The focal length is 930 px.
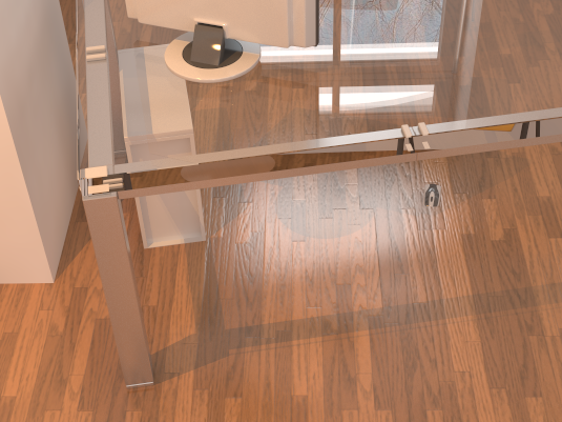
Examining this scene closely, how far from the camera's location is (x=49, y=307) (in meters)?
2.76

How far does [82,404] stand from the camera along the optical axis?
98.2 inches

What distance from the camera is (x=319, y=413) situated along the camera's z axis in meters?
2.46

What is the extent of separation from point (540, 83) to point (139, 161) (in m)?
0.97

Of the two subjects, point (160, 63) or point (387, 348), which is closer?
point (160, 63)

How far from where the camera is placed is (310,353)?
8.56 ft

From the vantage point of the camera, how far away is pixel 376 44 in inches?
94.3

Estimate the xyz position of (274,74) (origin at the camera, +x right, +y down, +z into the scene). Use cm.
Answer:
(-2, -34, 231)

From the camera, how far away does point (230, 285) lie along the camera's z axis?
281cm

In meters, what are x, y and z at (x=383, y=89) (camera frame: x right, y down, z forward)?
(0.24, -0.29, 2.25)

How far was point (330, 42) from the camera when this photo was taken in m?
2.41

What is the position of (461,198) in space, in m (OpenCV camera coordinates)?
(0.59, -0.04, 3.08)

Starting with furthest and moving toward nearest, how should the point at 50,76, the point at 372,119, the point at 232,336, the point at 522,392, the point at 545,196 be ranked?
the point at 545,196
the point at 50,76
the point at 232,336
the point at 522,392
the point at 372,119

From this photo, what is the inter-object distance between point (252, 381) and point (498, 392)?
2.17 ft

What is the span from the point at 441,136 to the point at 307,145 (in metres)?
0.31

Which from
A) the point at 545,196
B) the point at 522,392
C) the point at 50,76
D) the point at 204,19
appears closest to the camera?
the point at 204,19

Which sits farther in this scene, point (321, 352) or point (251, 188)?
point (251, 188)

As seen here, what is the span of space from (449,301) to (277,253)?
55 cm

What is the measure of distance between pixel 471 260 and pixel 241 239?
72 centimetres

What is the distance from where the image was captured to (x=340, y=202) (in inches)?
121

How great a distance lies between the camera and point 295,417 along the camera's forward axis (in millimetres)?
2448

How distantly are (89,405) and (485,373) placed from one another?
3.55ft

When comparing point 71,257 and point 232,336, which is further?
point 71,257
